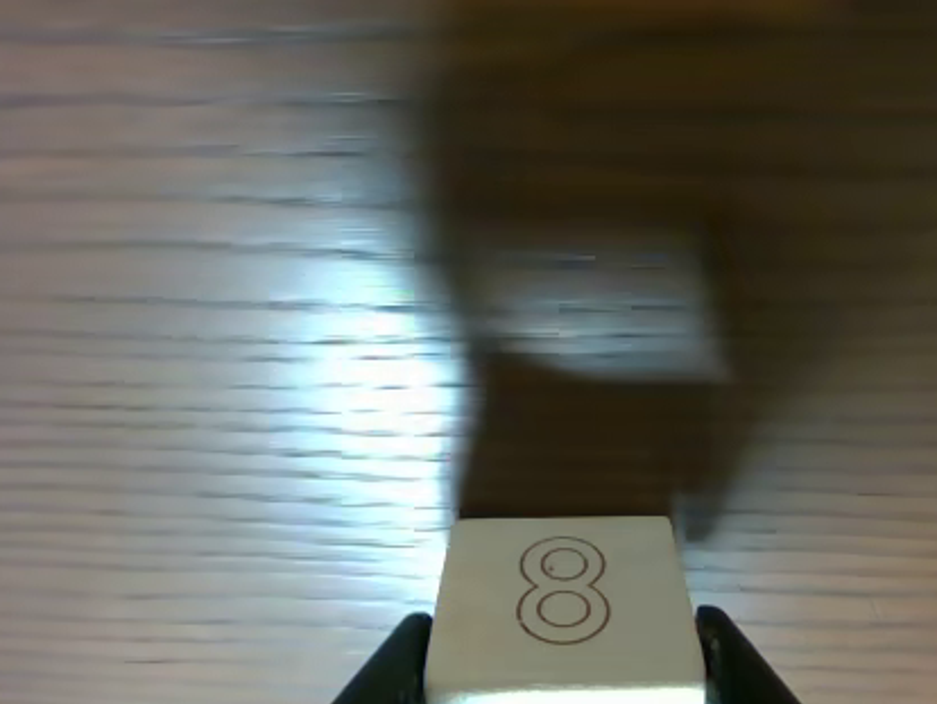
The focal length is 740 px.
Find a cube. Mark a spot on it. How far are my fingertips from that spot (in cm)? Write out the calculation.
Where the fingertips would meet: pixel (550, 674), depth ≈ 9.5 cm
Cube: pixel (566, 664), depth ≈ 7.7 cm
Forward = object depth − fingertip depth = 7.7 − 9.5 = -1.8 cm
Right of the fingertips ≈ 0.2 cm
Down from the fingertips ≈ -0.7 cm
Straight-line distance = √(forward² + right² + down²) = √((-1.8)² + 0.2² + (-0.7)²) = 1.9 cm
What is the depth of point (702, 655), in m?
0.080
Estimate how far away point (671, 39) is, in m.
0.073
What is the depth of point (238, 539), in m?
0.108
